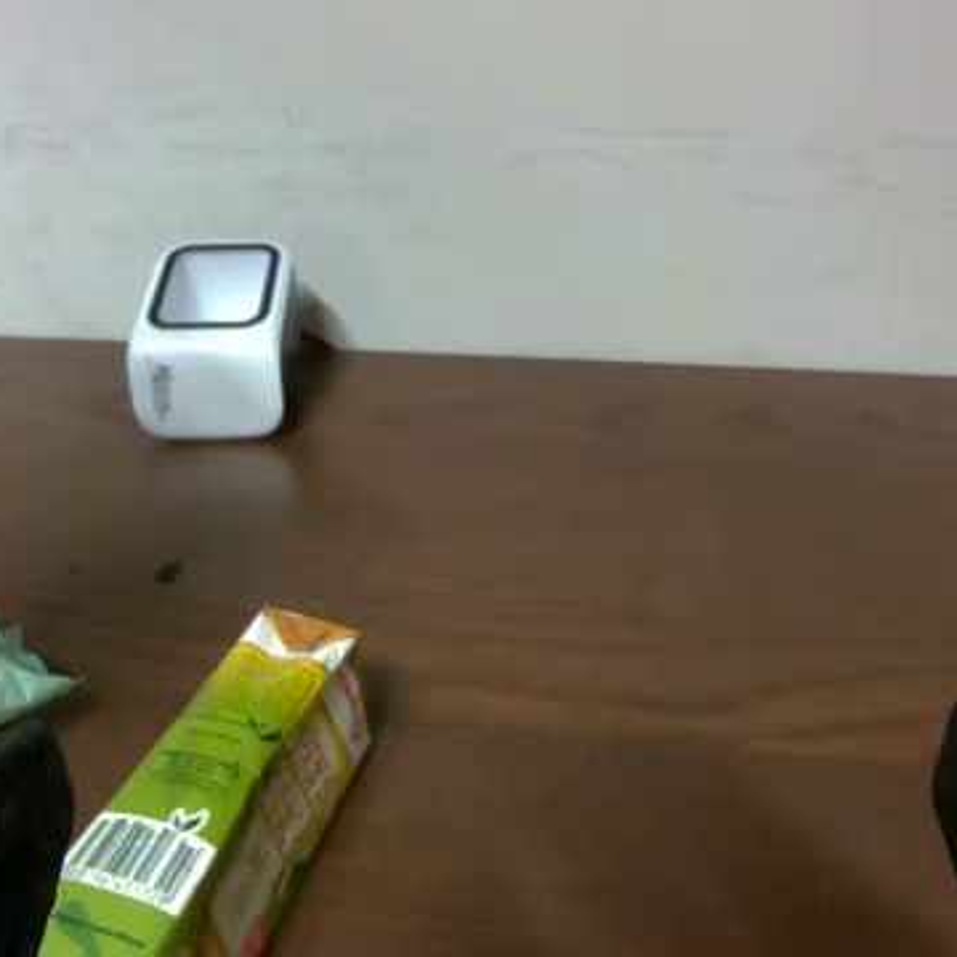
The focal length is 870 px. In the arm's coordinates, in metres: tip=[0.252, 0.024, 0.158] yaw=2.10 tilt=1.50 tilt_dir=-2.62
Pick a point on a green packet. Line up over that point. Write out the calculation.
Green packet: pixel (184, 865)
Spot straight below the gripper: below the image
Error right in the image ≈ -0.075 m
Error up in the image ≈ 0.069 m
Image right, in the arm's axes = (cos(yaw), sin(yaw)) = (cos(2.10), sin(2.10)) = (-0.505, 0.863)
Image up, in the arm's axes = (-sin(yaw), cos(yaw)) = (-0.863, -0.505)
Move = error right · image right + error up · image up = -0.075 · (-0.505, 0.863) + 0.069 · (-0.863, -0.505) = (-0.022, -0.100) m
Goal = tip + move = (0.252, 0.024) + (-0.022, -0.100) = (0.230, -0.076) m
Distance to move = √((-0.022)² + (-0.100)²) = 0.102 m
Lined up before the move (within 0.02 m)? 0.102 ≥ 0.02, so no
